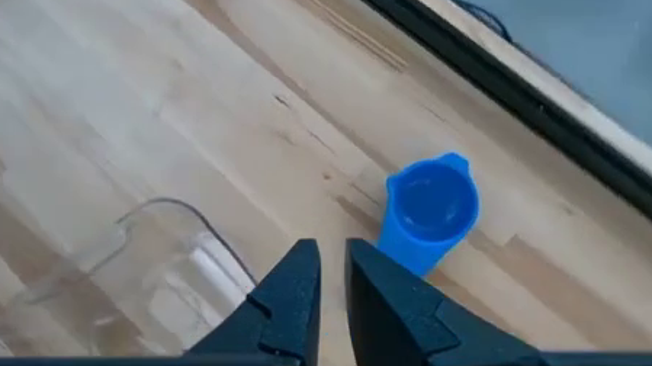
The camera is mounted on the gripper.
| distance from camera to the point at x=622, y=257 | 35.6 cm |
| measured depth of the point at x=16, y=26 | 40.5 cm |
| 3D distance between the point at x=244, y=215 and the point at x=308, y=363 | 31.5 cm |
| the point at x=244, y=215 camera range | 37.3 cm |
| the point at x=308, y=363 depth (from camera) | 6.4 cm |
| direct distance the point at x=604, y=135–the point at x=16, y=26 | 49.8 cm |
| depth reading for the point at x=604, y=135 | 35.3 cm |
